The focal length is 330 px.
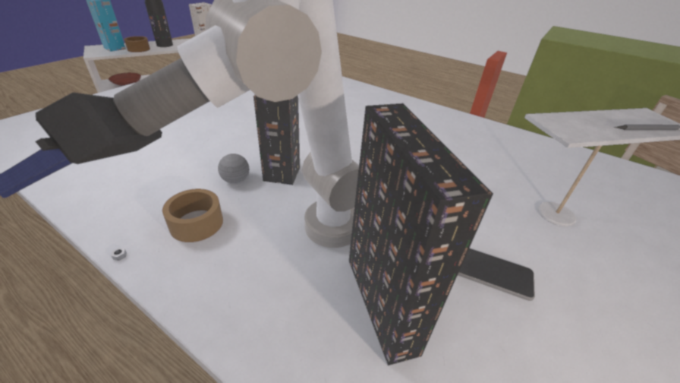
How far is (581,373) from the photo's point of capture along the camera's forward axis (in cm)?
45.3

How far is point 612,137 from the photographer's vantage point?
1.764 ft

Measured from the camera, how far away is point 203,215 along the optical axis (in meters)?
0.587

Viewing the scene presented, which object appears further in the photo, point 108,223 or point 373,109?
point 108,223

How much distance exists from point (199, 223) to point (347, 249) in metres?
0.267

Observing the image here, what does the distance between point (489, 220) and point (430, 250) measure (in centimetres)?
44.8

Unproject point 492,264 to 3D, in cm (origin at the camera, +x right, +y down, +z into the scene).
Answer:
(27.1, 12.9, 58.7)

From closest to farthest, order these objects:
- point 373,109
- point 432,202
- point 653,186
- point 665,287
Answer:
point 432,202 < point 373,109 < point 665,287 < point 653,186

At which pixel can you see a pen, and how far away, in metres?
(649, 127), 0.561 metres

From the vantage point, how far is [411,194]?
31.3 centimetres

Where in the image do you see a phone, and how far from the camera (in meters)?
(498, 274), 0.569 meters

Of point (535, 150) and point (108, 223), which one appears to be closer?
point (108, 223)

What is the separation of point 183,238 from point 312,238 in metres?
0.231

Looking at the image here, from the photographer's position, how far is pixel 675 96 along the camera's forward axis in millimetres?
1856

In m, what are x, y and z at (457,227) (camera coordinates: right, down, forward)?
(0.105, 0.032, 0.294)

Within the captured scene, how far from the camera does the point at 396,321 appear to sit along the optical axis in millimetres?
394

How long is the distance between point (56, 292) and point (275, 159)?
1426 mm

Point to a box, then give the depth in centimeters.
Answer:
(278, 139), 67.7 centimeters

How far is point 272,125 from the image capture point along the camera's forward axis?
2.165 feet

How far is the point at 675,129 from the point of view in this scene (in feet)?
1.868

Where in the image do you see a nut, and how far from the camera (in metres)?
(121, 252), 0.570 metres
